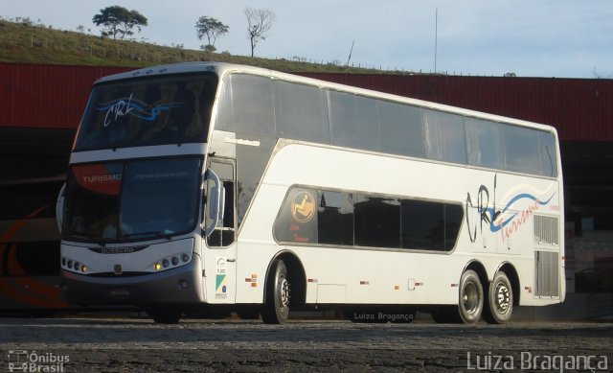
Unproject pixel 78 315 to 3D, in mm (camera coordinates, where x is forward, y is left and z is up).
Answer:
(26594, 5742, -3250)

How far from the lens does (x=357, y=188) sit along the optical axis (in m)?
18.6

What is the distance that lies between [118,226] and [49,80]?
590 inches

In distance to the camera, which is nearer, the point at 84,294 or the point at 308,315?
the point at 84,294

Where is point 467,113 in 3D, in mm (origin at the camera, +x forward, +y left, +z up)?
(21828, -3330, 1502)

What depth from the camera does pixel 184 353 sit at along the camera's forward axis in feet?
33.0

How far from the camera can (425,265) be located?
20094 millimetres

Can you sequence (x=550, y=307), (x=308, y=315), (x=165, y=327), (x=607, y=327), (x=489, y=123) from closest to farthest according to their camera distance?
1. (x=165, y=327)
2. (x=607, y=327)
3. (x=489, y=123)
4. (x=308, y=315)
5. (x=550, y=307)

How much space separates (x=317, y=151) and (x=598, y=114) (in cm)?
1628

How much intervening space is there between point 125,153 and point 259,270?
2.72 meters

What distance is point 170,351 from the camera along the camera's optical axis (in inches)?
405

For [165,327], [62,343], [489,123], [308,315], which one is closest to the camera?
[62,343]

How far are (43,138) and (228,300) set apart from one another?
60.7ft

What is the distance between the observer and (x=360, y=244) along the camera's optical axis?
60.9ft

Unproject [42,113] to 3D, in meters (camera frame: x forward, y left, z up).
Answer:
(29.67, 7.40, 2.04)

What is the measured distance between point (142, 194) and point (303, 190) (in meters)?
2.91

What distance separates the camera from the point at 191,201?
609 inches

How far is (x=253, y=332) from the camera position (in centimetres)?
1391

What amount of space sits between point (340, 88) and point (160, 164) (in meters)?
4.23

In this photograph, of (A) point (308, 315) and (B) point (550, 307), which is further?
(B) point (550, 307)

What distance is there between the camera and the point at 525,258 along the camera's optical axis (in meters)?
22.8

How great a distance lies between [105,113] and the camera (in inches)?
661

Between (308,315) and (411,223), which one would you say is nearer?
(411,223)
